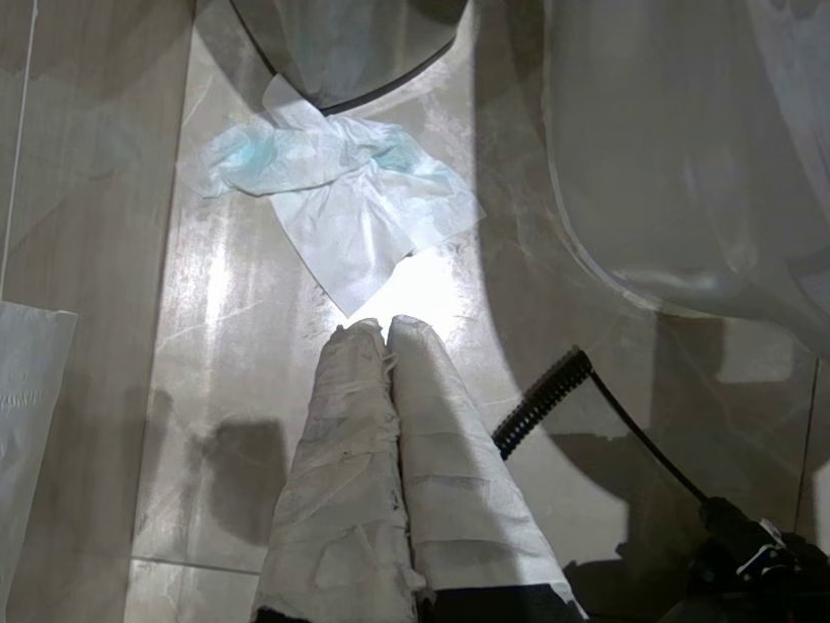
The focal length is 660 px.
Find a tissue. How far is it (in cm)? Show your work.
Position in the image: (371, 201)
Edges: (291, 242), (388, 123)
Size in the image = sqrt((388 - 291)^2 + (242 - 123)^2) = 154 px
Physical size: about 14.1 cm
Distance from the camera = focal length * physical size / size in the image = 660 * 14.1 / 154 = 60.4 cm
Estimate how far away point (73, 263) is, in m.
0.420
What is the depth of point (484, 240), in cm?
61.4
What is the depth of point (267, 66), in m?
0.604
